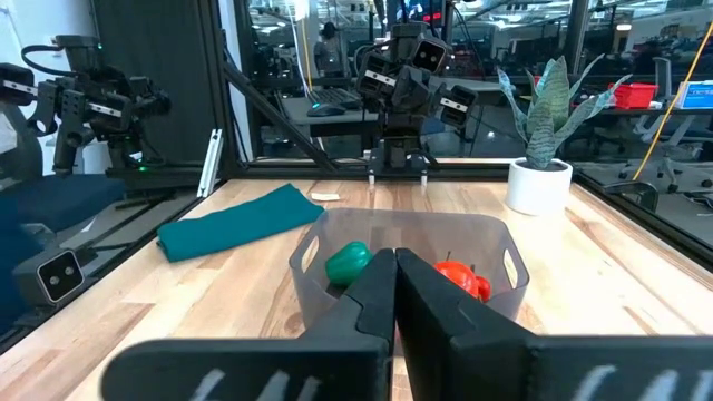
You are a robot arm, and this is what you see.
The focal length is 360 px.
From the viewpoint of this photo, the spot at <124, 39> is 189 centimeters away.
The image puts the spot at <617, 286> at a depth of 40 centimeters.
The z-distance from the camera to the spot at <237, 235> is 52 centimeters.
